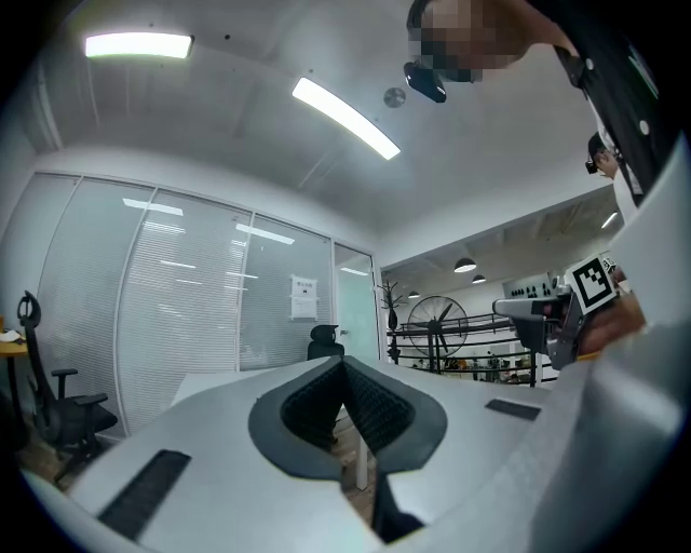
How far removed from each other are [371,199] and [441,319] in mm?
2546

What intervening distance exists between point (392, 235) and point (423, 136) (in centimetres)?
166.9

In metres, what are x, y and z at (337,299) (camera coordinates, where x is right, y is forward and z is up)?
(-0.060, 2.109, -0.287)

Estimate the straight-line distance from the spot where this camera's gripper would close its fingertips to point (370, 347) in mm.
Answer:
2489

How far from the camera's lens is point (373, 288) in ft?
8.80

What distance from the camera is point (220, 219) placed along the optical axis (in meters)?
1.35

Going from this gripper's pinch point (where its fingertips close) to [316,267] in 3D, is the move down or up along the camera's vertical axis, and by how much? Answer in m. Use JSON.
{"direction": "up", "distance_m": 0.183}

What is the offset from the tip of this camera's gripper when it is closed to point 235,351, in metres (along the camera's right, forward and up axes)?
(-0.932, 1.096, -0.591)

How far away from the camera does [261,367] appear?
1313 mm

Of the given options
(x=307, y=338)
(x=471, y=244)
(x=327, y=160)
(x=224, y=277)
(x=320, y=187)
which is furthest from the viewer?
(x=471, y=244)

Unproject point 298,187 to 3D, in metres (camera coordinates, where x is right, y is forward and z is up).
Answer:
(-0.608, 2.076, 1.271)

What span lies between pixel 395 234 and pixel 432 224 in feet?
2.16

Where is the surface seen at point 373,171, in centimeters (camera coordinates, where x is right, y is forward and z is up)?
(52.3, 243.6, 180.1)

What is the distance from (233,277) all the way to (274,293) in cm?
42.6

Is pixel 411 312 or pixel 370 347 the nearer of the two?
pixel 411 312

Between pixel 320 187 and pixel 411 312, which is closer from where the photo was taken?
pixel 411 312

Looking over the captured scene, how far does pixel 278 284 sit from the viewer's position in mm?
1623

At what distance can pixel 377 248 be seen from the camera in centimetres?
295.9

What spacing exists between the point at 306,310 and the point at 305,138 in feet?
7.51

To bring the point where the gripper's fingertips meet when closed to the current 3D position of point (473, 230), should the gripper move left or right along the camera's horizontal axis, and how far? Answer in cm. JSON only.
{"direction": "right", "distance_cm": 175.5}

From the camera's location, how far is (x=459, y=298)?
17.731 ft

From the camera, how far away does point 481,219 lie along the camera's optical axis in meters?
1.74

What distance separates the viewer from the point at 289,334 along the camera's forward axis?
5.163ft

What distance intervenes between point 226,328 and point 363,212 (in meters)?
2.80

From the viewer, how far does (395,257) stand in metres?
2.66

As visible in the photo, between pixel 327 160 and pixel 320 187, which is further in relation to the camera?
pixel 320 187

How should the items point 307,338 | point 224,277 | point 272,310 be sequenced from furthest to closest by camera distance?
point 307,338, point 272,310, point 224,277
